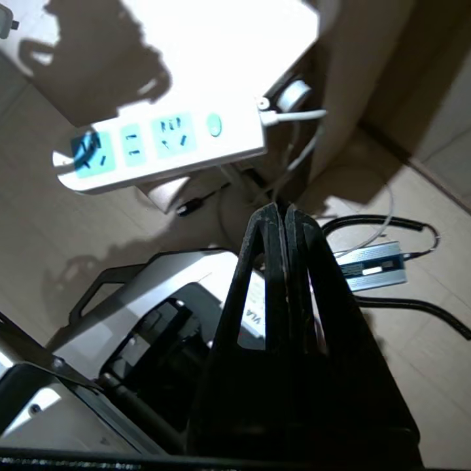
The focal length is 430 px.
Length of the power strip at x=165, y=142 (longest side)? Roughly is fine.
Probably 16 centimetres.
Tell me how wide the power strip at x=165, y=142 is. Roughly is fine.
My estimate is 5 centimetres.
